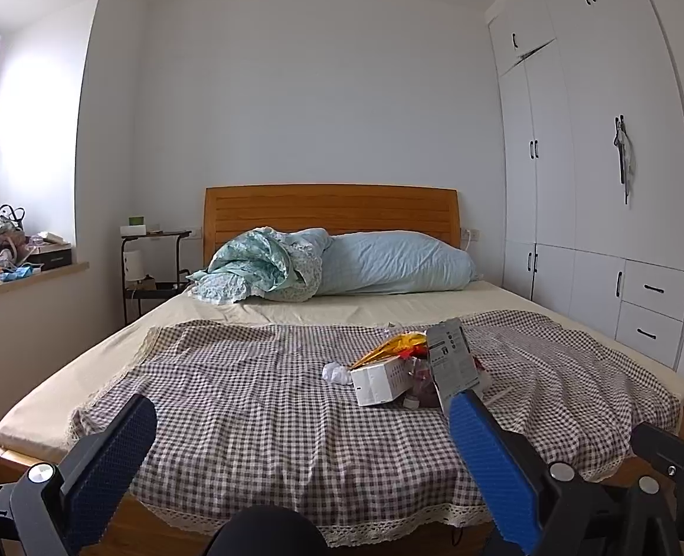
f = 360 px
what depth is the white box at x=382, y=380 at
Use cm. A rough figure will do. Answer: 63 cm
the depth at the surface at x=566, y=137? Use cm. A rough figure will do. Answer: 175 cm
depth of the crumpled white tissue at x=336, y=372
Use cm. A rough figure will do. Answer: 76 cm
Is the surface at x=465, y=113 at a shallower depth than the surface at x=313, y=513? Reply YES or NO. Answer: NO
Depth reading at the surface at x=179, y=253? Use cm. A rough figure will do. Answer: 201 cm
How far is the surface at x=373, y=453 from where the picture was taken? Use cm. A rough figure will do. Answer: 51 cm
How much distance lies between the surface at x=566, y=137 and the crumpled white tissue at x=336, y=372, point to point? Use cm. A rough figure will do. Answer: 198 cm
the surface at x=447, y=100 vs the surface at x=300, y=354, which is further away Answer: The surface at x=447, y=100
